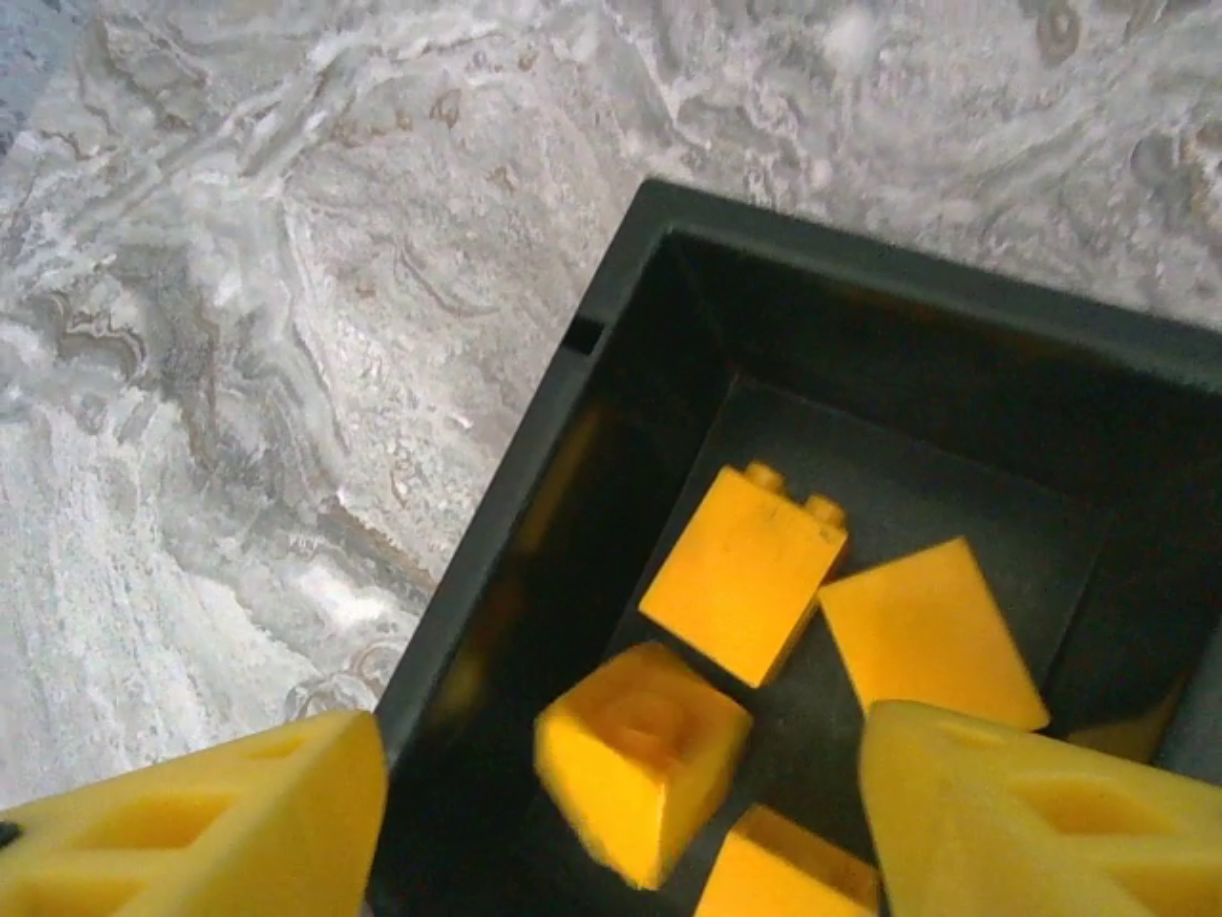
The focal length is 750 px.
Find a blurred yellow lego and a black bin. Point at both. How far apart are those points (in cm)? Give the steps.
Blurred yellow lego: pixel (640, 755), depth ≈ 15.1 cm
Black bin: pixel (573, 383), depth ≈ 13.9 cm
Difference across the image ≈ 7.5 cm
Depth difference = 15.1 − 13.9 = 1.2 cm
Total distance = √(difference across the image² + depth difference²) = √(7.5² + 1.2²) = 7.6 cm
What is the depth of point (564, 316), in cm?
23.6
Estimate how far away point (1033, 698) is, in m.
0.142
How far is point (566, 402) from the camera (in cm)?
13.9
